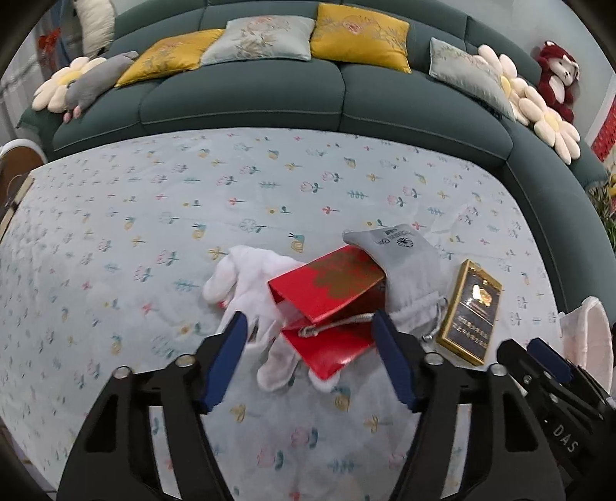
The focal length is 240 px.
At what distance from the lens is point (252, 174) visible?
25.6cm

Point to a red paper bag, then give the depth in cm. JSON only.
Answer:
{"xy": [327, 305], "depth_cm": 12.3}

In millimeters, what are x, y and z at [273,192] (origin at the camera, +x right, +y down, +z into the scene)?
(-37, -60, 242)

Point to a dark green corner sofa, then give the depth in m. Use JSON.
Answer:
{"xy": [246, 96], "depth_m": 0.573}

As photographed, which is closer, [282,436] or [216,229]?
[282,436]

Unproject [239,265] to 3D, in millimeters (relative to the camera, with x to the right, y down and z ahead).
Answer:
(-51, 11, 170)

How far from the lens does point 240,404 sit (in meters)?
0.14

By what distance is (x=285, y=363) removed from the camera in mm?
148

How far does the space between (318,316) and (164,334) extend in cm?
13.1

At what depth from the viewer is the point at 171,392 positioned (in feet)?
0.17

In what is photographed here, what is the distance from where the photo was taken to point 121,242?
19.6cm

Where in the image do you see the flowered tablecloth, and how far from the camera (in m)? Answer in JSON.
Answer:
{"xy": [154, 231], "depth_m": 0.206}

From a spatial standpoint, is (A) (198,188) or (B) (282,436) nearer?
(B) (282,436)

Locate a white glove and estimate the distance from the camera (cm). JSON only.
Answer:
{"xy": [246, 278], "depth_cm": 16.6}

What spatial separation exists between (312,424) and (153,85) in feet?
3.46

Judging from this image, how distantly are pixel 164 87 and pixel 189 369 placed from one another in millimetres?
919

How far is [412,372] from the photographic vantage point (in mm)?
68

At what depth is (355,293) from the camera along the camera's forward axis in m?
0.13

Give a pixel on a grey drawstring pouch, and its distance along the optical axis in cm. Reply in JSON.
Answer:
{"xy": [400, 262], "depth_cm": 14.9}

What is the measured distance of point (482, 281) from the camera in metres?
0.18

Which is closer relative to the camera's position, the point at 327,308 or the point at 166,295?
the point at 327,308

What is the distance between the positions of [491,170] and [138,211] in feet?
3.58
